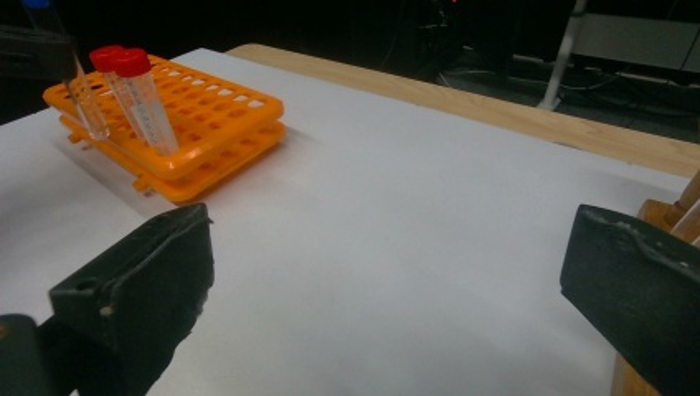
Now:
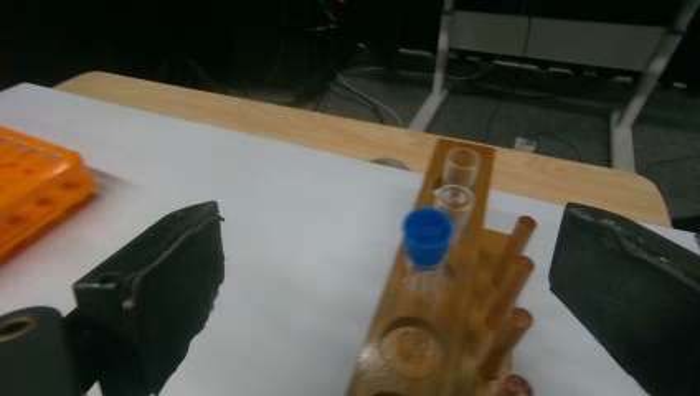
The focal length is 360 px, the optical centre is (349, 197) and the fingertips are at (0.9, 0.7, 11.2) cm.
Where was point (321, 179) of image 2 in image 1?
[504, 153]
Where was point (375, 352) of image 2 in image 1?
out of view
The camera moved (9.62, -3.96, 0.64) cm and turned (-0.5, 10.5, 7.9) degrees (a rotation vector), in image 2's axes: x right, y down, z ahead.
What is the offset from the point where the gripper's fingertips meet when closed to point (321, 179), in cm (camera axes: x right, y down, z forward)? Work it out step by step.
Same point in image 1: (504, 153)
Lens distortion: small
With the camera's turn undone = (504, 153) rotated by (0.5, -10.5, -7.9) degrees = (424, 137)
Disparity in x = 424 - 321 = 103 px
Pixels from centre = 424 - 349 = 75 px
Depth = (focal length × move right - pixels from centre × move ahead) / disparity = (360 × 9.62 - 75 × 0.64) / 103 = (3463.2 - 48) / 103 = 3415.2 / 103 = 33.2 cm
Right of the camera = (x - centre x) × depth / focal length = (321 - 349) × 33.2 / 360 = -2.6 cm
Down from the camera = (y - centre y) × depth / focal length = (179 - 197) × 33.2 / 360 = -1.7 cm
From the fingertips = (right, down, depth) - fingertips = (-2.6, -1.7, 33.2) - (0.9, 0.7, 11.2) = (-3.5, -2.4, 22.0) cm
Is that point where the fingertips would close? no
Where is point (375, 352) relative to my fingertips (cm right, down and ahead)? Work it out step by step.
Same point in image 1: out of view, so can't triangulate
Depth by eye ≈ 13.2 cm
Right of the camera = (x - centre x) × depth / focal length = (375 - 349) × 13.2 / 360 = 1.0 cm
Down from the camera = (y - centre y) × depth / focal length = (352 - 197) × 13.2 / 360 = 5.7 cm
From the fingertips = (right, down, depth) - fingertips = (1.0, 5.7, 13.2) - (0.9, 0.7, 11.2) = (0.1, 5.0, 2.0) cm
Is that point where the fingertips would close? no
